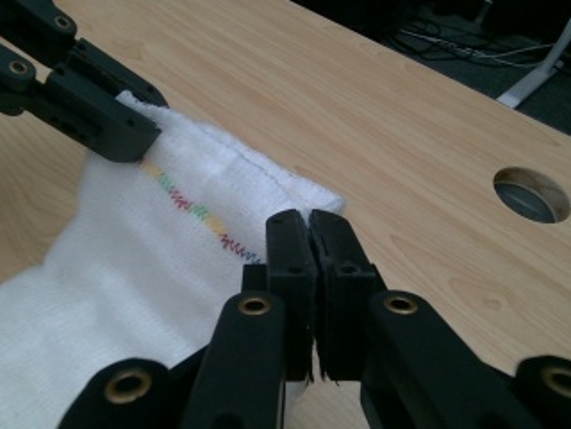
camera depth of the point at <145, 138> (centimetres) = 14.3
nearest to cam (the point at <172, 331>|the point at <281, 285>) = point at <281, 285>
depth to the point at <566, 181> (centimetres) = 27.4
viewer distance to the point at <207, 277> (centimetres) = 12.4
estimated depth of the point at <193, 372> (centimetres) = 6.1
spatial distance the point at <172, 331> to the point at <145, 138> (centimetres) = 7.5
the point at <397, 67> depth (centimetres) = 34.6
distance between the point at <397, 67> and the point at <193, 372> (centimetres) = 34.4
